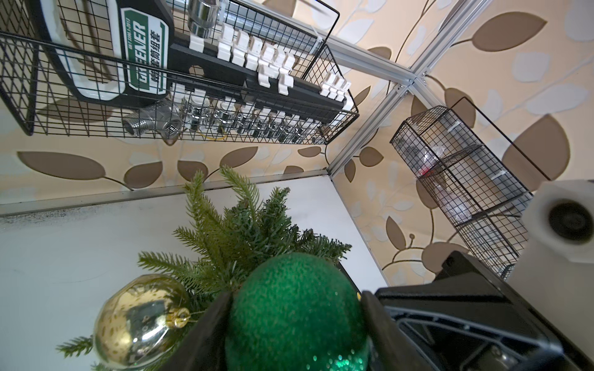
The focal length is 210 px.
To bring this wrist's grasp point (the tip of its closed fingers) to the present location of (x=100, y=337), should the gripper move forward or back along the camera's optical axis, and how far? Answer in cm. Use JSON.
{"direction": "forward", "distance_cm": 4.2}

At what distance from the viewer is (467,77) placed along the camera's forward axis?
513 millimetres

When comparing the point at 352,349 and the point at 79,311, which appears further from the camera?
the point at 79,311

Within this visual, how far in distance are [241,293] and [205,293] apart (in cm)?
11.0

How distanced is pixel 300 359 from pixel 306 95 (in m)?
0.262

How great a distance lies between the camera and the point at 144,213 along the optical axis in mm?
477

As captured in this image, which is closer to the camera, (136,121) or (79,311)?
(136,121)

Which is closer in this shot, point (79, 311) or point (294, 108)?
point (294, 108)

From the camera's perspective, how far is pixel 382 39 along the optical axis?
46.6 centimetres

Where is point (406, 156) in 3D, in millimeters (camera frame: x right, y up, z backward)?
(266, 66, -502)

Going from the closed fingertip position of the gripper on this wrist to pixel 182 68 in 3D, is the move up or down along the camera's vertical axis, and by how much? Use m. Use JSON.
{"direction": "up", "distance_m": 0.158}

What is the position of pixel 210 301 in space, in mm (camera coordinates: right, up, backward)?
(-70, -89, -169)

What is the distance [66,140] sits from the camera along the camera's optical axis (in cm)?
35.6

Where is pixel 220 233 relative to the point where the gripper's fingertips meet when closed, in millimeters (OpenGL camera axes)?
(-70, 9, -97)

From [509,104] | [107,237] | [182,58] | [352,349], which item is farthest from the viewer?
[509,104]

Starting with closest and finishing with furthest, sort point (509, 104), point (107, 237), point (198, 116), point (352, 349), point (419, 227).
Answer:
point (352, 349) < point (198, 116) < point (107, 237) < point (509, 104) < point (419, 227)

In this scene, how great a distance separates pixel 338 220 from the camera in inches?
29.17

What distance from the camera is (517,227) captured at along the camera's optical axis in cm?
45.0

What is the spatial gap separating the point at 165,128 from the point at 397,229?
28.13 inches

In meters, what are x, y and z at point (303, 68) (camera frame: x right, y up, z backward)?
(0.015, 0.215, -0.408)

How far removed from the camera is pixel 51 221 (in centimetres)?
39.9

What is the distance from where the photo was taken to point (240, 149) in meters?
0.563

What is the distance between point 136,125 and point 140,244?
342 millimetres

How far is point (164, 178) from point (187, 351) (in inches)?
21.79

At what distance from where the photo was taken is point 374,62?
47.7cm

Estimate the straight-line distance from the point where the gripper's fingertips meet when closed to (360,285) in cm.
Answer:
61.6
